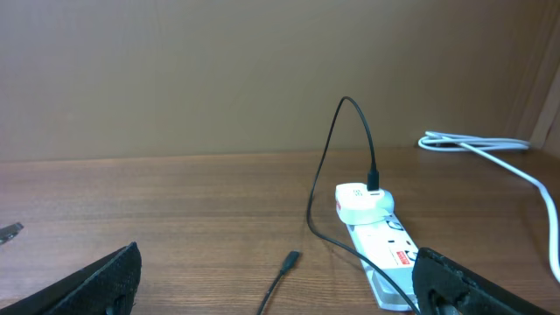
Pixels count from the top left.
Input: Q: lateral offset of the white adapter from the end effector's fingertips.
(A) right by 4.7 inches
(B) left by 4.7 inches
Output: A
Input: Estimate the camera's range to the white adapter.
(A) 21.1 inches
(B) 12.7 inches
(C) 35.2 inches
Output: B
